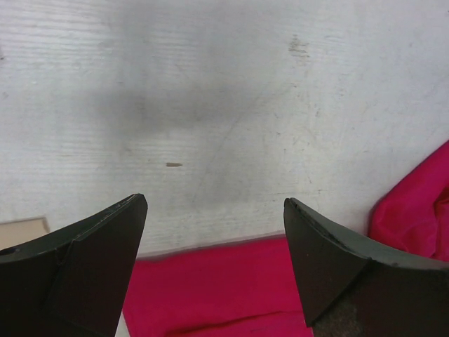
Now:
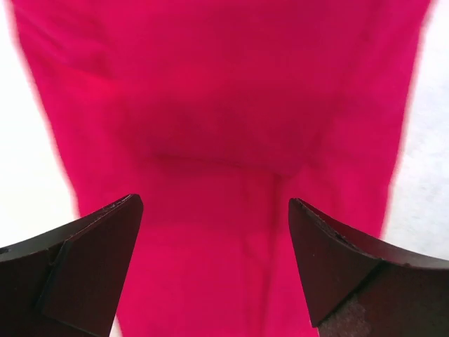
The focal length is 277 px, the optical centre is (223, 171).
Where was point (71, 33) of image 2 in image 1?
out of view
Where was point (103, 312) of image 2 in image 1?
on the gripper
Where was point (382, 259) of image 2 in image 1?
on the gripper
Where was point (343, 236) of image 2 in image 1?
on the gripper
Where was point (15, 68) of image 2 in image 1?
out of view
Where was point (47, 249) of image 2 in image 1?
on the gripper
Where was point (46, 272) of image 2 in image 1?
on the gripper
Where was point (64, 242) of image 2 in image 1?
on the gripper
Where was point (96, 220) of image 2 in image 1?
on the gripper
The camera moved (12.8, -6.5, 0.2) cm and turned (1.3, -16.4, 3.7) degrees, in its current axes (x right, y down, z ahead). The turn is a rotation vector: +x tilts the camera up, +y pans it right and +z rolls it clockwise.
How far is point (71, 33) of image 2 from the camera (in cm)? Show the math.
Same point in image 1: out of view, so can't triangulate
Estimated depth ≈ 13.1 cm
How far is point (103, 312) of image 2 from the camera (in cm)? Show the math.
Same point in image 1: it moves with the camera, so can't triangulate
Estimated depth ≈ 10.6 cm
